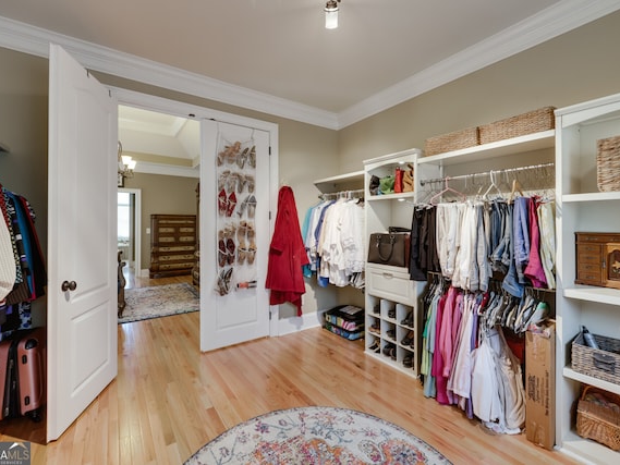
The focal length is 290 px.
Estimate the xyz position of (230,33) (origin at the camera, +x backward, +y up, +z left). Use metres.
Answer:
(-2.20, 1.51, 0.60)

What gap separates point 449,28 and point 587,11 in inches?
31.2

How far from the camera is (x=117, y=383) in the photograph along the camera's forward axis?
7.81ft

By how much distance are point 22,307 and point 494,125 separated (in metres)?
3.61

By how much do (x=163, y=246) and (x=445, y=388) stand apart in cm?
661

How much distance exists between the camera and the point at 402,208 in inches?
120

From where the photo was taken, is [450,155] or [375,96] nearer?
[450,155]

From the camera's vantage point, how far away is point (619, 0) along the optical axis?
5.67 feet

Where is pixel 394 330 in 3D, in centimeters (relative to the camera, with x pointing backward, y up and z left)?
(-285, -96, -83)

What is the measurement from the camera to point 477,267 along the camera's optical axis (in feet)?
6.62

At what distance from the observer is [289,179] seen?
3.55 m

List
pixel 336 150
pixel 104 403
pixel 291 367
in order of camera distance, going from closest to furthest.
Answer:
pixel 104 403, pixel 291 367, pixel 336 150

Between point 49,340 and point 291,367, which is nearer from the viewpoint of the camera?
point 49,340

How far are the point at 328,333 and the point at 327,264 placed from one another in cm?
91

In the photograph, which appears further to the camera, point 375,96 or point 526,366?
point 375,96

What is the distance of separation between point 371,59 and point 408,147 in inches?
36.1

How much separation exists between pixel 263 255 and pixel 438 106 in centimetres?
235

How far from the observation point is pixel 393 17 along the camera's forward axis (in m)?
2.04

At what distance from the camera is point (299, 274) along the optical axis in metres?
3.30

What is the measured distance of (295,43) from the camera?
2.32 m

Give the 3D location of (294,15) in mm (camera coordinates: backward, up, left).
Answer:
(-2021, 1507, 107)

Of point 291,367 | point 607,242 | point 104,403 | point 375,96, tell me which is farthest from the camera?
point 375,96

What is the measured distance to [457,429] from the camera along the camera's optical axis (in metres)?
1.87
